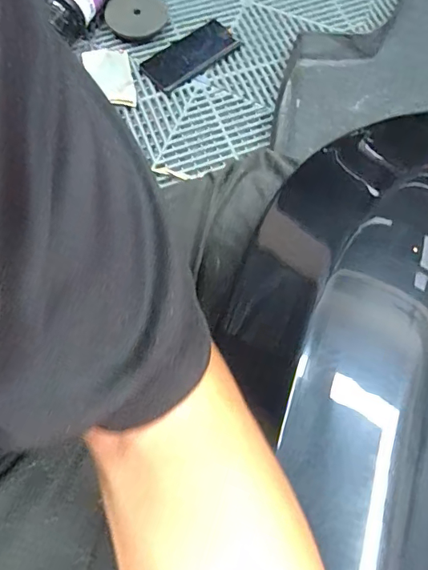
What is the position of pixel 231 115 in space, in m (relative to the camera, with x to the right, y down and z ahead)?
(0.025, -0.256, 0.686)

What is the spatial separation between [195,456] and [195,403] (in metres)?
0.02

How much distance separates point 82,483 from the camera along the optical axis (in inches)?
15.14

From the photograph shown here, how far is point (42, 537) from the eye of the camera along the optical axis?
14.43 inches

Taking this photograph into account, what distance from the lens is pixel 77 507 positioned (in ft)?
1.24

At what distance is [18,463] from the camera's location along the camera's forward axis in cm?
38.7

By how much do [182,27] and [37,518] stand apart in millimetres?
708

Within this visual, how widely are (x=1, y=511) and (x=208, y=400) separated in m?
0.27

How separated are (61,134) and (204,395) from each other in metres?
0.12

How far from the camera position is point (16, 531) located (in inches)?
14.44

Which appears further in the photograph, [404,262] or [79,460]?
[404,262]

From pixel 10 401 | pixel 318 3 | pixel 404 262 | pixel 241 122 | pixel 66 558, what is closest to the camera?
pixel 10 401

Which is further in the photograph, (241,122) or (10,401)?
(241,122)

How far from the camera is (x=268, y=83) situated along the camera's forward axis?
0.72m

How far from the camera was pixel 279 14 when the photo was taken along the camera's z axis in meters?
0.76

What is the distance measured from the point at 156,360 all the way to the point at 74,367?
29 millimetres

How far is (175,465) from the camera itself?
7.18 inches

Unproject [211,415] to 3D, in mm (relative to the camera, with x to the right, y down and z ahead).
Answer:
(-1, 52, 194)

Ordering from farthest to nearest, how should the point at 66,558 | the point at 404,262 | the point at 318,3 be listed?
the point at 318,3, the point at 404,262, the point at 66,558

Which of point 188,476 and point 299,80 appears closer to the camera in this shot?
point 188,476

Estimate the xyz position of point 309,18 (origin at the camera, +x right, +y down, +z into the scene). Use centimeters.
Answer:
(16.0, -44.7, 75.4)

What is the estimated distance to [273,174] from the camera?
1.386 ft
